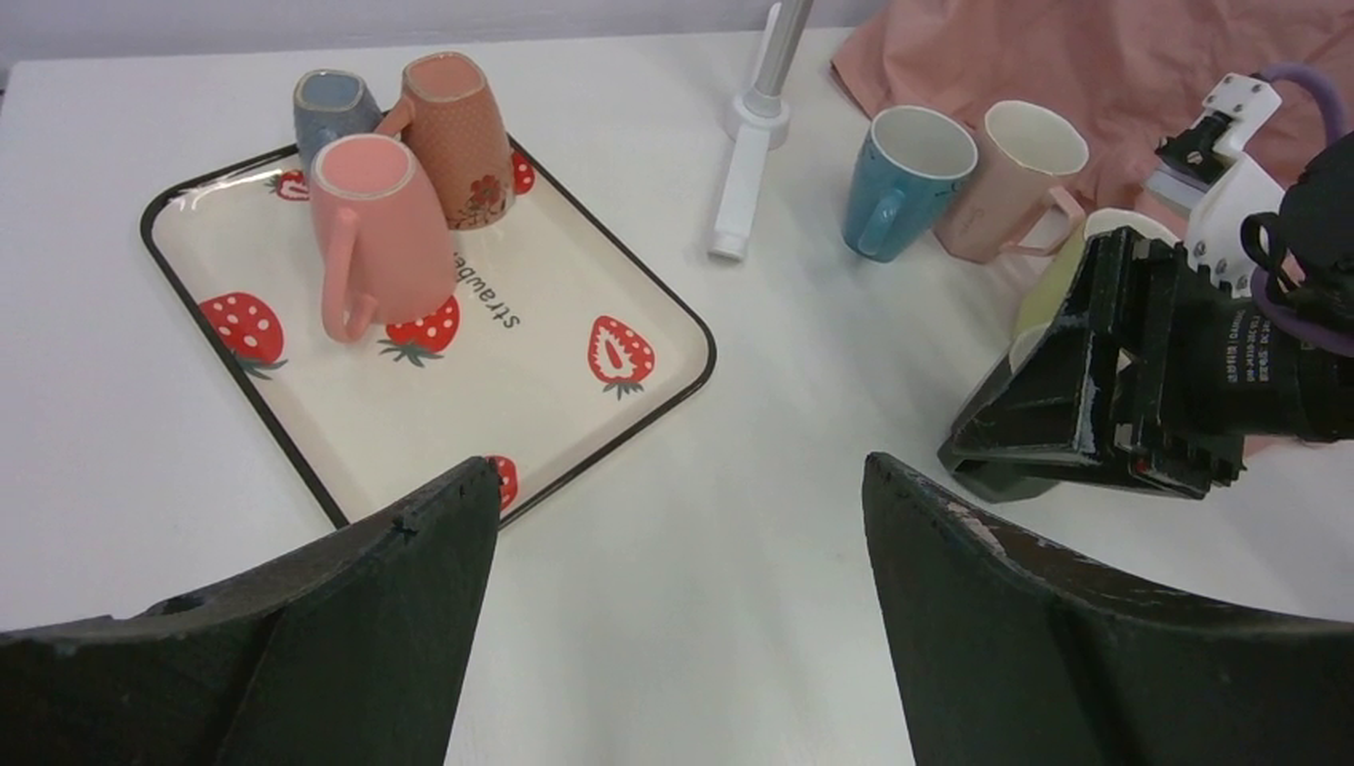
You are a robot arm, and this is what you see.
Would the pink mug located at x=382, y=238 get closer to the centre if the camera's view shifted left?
Yes.

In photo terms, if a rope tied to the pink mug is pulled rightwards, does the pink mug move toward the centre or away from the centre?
Toward the centre.

